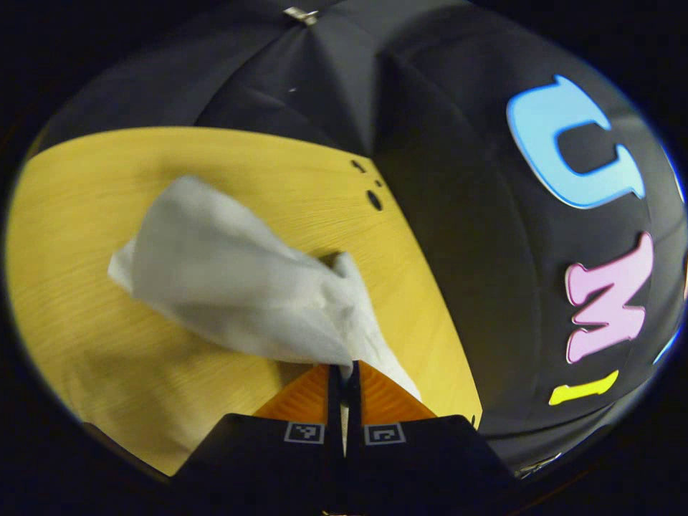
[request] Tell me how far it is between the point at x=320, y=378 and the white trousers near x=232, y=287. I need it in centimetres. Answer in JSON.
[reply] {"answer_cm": 6.9}
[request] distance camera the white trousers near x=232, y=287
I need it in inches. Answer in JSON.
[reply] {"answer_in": 4.3}
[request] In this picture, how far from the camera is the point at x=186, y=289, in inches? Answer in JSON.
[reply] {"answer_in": 3.8}
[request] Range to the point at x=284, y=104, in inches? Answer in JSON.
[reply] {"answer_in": 15.3}
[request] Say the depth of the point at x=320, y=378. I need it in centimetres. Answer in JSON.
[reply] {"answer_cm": 9.8}
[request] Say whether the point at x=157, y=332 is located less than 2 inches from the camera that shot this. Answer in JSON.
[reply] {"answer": false}
